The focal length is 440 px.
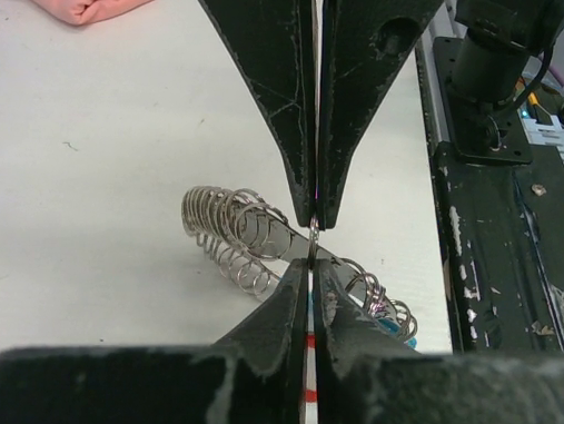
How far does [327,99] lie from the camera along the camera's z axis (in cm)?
9.3

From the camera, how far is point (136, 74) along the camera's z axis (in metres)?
0.442

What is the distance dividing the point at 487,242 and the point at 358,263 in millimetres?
103

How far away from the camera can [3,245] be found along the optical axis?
0.317 metres

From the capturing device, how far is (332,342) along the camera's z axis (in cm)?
7.7

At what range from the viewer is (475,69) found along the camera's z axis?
38.4 cm

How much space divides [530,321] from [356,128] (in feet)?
0.827

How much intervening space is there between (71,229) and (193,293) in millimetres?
106

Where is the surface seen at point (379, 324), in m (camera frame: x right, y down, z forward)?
(0.020, 0.023, 0.087)

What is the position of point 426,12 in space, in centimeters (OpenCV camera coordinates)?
(2.4, -3.3, 7.0)

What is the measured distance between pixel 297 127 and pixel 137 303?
0.744 ft

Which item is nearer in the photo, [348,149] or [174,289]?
[348,149]

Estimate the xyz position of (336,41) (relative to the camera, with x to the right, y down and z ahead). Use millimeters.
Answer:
(10, -31, 78)

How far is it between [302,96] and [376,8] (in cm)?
2.6

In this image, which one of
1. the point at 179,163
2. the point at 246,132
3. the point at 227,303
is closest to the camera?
the point at 227,303

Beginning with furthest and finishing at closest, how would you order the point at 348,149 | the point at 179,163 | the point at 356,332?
1. the point at 179,163
2. the point at 348,149
3. the point at 356,332

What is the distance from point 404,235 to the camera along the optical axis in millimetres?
326

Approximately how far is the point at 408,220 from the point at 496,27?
17.2 cm

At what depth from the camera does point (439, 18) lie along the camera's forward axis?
1.722 ft

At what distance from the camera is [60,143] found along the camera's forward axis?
1.250 feet

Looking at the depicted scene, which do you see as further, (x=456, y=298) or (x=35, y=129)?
(x=35, y=129)

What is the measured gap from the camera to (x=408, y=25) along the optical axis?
0.073 metres

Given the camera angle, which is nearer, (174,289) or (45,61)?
(174,289)
